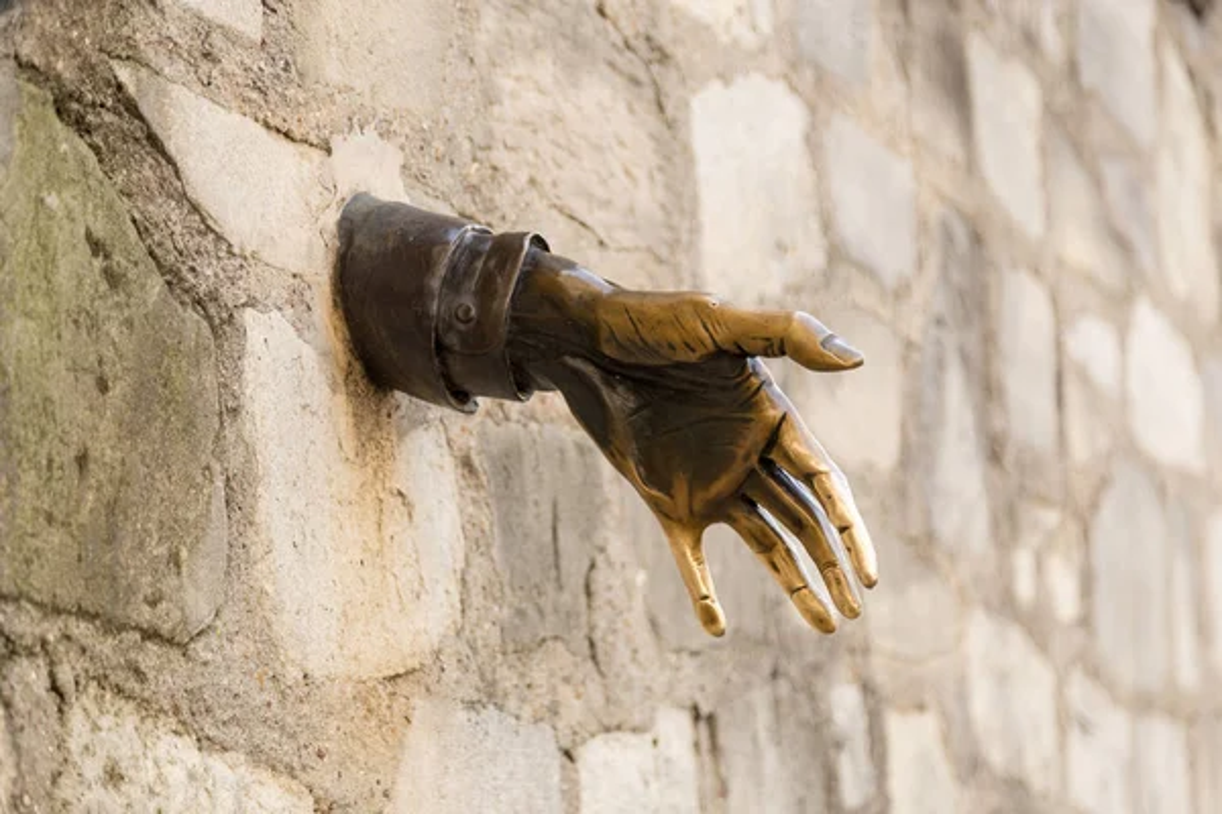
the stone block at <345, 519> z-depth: 145 centimetres
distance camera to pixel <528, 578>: 161 centimetres
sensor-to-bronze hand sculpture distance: 143 centimetres
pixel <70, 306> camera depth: 131 centimetres
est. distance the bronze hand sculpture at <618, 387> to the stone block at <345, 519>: 16 centimetres
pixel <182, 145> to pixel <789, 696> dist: 71 centimetres
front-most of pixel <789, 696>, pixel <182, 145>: Pixel <182, 145>
